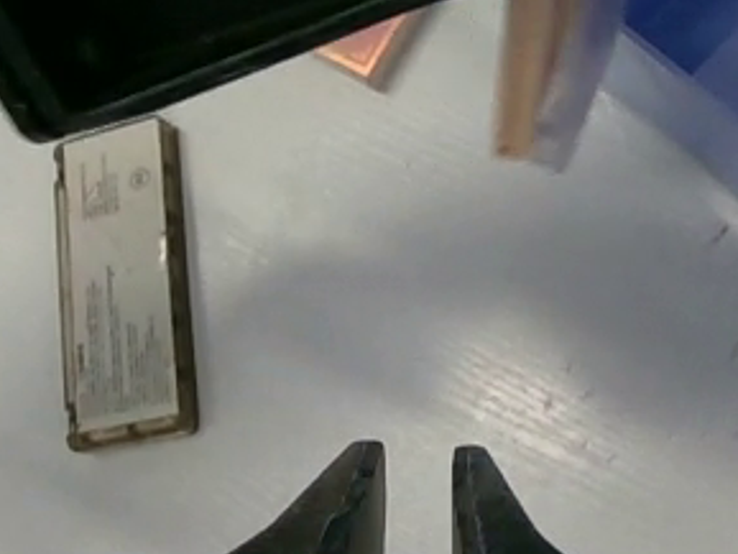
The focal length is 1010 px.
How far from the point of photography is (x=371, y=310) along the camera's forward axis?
1.203ft

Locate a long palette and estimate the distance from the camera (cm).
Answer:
(121, 277), 39.9 cm

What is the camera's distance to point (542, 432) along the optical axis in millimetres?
331

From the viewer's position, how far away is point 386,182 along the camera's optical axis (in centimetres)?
37.7

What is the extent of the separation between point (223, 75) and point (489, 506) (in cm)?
7.4

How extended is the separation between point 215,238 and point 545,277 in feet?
0.437

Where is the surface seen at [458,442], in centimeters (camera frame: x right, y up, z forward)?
(3.1, -5.7, 34.2)

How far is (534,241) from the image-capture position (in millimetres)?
349

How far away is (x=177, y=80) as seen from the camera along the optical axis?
0.149 meters

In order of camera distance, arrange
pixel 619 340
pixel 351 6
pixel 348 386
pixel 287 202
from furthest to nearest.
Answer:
pixel 287 202 > pixel 348 386 > pixel 619 340 > pixel 351 6

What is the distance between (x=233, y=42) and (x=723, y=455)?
0.740 feet

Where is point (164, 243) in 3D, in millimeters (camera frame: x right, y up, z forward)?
(-78, 12, 396)

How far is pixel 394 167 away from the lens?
14.84 inches

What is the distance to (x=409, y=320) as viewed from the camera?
360mm

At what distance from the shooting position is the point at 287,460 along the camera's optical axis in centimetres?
36.5

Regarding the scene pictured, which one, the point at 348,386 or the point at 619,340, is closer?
the point at 619,340

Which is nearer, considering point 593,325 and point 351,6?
point 351,6
